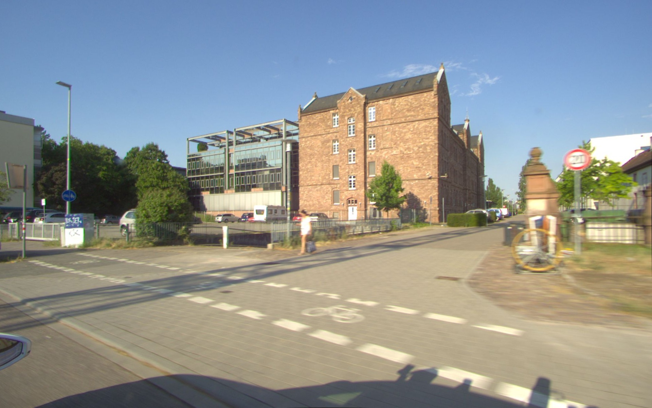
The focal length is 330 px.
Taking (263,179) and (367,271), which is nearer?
(367,271)

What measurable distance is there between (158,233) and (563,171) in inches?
1409

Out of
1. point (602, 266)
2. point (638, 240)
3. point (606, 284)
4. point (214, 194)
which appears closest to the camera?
point (606, 284)

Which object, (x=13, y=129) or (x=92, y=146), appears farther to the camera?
(x=92, y=146)

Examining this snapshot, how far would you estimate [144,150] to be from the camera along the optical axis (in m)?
65.1

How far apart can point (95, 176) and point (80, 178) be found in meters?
3.59

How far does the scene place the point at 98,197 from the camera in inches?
2319

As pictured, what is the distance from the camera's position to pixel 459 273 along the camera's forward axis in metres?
8.70

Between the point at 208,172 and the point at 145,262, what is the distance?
58884 millimetres

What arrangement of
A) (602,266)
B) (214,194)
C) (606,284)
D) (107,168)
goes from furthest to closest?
(214,194)
(107,168)
(602,266)
(606,284)

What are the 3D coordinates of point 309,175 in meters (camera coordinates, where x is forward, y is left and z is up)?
(54.17, 2.79, 5.36)

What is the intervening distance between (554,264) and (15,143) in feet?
217

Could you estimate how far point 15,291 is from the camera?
6.85 m

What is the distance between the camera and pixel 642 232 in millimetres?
11022

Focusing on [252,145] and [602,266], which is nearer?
[602,266]

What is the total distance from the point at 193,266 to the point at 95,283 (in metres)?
2.86

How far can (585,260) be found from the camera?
29.0ft

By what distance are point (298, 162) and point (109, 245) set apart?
149 feet

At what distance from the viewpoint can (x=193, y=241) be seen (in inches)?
724

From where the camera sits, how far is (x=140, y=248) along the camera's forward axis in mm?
15310

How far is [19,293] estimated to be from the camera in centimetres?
670

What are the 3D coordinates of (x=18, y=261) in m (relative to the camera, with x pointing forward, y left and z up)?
(11.97, 11.06, -1.78)

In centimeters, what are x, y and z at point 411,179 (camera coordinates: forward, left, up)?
(4539, -1155, 408)
